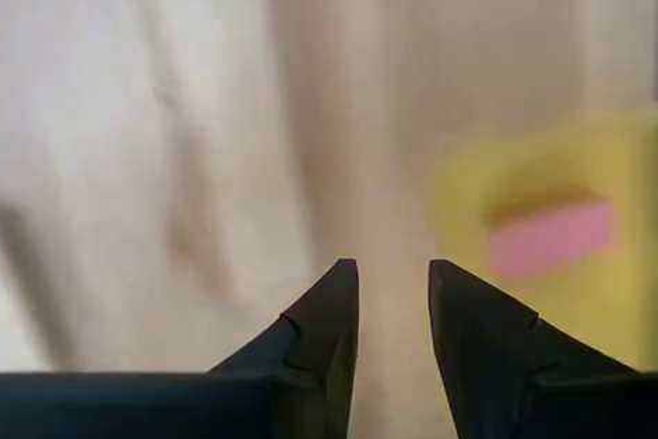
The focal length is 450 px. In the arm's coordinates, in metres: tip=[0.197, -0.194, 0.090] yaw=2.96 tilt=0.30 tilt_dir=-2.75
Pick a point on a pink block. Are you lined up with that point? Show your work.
Pink block: at (563, 232)
Spot straight below the gripper: (318, 213)
Error right in the image: about 0.116 m
Error up in the image: about -0.012 m
Image right, in the arm's axes = (cos(yaw), sin(yaw)) = (cos(2.96), sin(2.96)) = (-0.984, 0.181)
Image up, in the arm's axes = (-sin(yaw), cos(yaw)) = (-0.181, -0.984)
Move = error right * image right + error up * image up = 0.116 * (-0.984, 0.181) + (-0.012) * (-0.181, -0.984) = (-0.112, 0.033) m
New position = tip + move = (0.197, -0.194) + (-0.112, 0.033) = (0.085, -0.161) m
Distance to move = sqrt((-0.112)^2 + 0.033^2) = 0.117 m
Lined up (within 0.02 m)? 0.117 >= 0.02, so no
